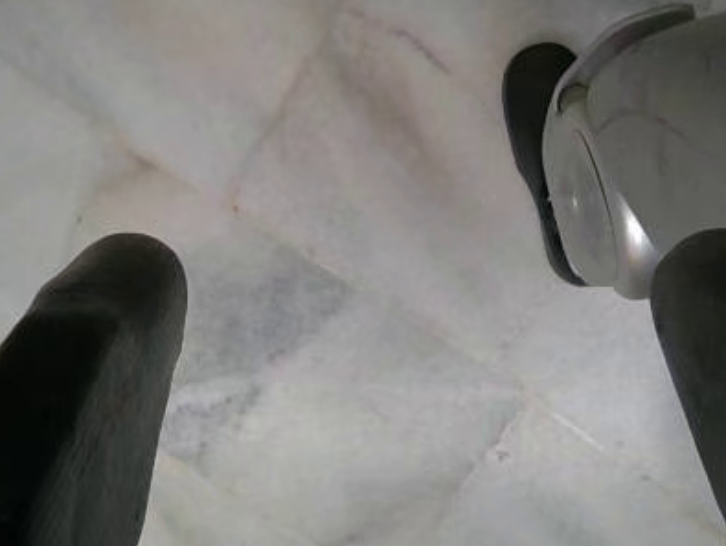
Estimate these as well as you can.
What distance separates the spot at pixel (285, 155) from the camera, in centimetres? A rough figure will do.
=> Approximately 61 cm.
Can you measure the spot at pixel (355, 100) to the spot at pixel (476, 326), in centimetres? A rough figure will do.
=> They're about 21 cm apart.
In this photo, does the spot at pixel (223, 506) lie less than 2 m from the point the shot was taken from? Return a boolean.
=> true
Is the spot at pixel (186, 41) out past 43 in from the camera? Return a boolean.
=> false
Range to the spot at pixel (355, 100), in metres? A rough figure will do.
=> It's roughly 0.59 m from the lens.
